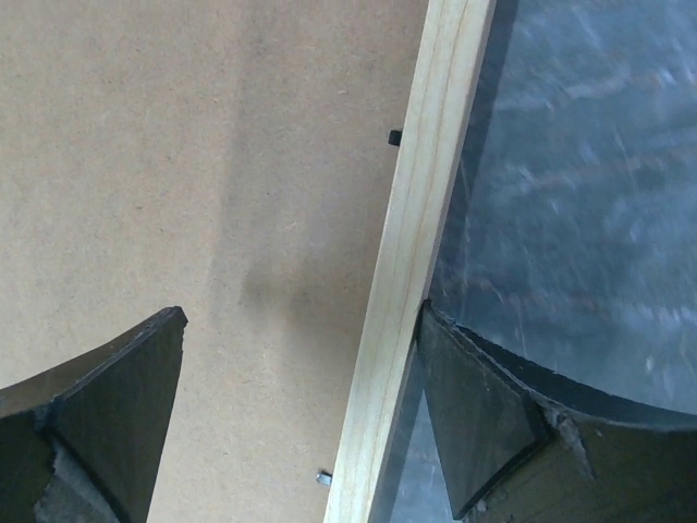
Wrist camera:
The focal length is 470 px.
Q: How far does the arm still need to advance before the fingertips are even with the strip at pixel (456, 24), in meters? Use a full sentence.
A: The gripper's remaining advance to be level with the strip at pixel (456, 24) is 0.050 meters.
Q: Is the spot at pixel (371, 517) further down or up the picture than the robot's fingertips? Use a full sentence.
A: The spot at pixel (371, 517) is further down in the picture.
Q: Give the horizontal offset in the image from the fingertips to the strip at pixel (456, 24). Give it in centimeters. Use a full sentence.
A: With respect to the gripper tips, the lateral displacement of the strip at pixel (456, 24) is 4.4 centimeters to the right.
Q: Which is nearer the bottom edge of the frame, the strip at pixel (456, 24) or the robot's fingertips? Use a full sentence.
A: The robot's fingertips are closer to the bottom edge than the strip at pixel (456, 24).
